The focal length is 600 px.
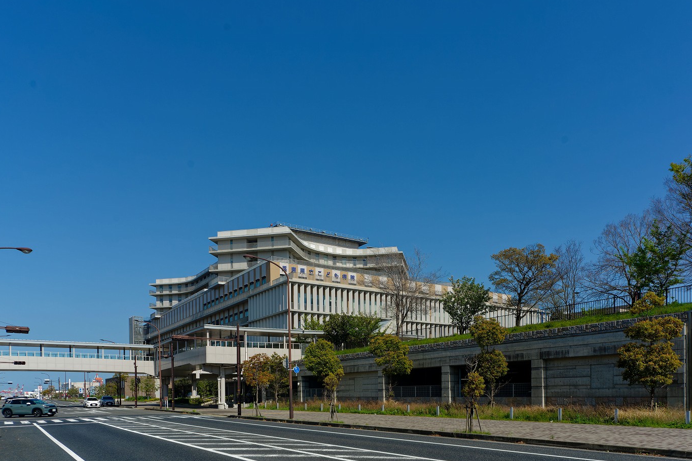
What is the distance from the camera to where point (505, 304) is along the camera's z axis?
7037 centimetres

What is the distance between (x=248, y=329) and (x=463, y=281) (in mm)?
28822

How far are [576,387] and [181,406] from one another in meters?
54.4

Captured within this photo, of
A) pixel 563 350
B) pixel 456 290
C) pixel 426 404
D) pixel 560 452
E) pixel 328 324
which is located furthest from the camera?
pixel 328 324

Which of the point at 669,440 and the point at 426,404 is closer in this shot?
the point at 669,440

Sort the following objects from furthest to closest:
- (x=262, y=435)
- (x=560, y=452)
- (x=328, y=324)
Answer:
(x=328, y=324), (x=262, y=435), (x=560, y=452)

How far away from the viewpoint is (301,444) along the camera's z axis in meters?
20.4

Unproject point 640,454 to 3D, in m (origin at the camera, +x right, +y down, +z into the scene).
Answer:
(8.26, 6.28, 16.89)

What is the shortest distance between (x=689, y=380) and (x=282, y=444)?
18.1m

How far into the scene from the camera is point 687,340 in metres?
26.5

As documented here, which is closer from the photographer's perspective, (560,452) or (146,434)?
(560,452)

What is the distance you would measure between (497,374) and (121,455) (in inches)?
811

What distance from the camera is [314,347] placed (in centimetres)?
5376

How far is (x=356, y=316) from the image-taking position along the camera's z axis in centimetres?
7950

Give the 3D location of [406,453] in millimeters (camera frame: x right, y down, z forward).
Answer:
(1753, 6424, 17385)

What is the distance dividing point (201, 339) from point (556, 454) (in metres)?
50.8

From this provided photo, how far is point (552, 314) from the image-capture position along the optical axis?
4522 cm

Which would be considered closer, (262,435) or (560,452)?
(560,452)

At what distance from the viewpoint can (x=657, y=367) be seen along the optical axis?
24921 millimetres

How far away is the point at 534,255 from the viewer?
2421 inches

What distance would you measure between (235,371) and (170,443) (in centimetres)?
5460

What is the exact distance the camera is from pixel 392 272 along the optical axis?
3011 inches

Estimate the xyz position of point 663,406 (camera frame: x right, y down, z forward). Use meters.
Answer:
(13.96, 7.74, 26.45)
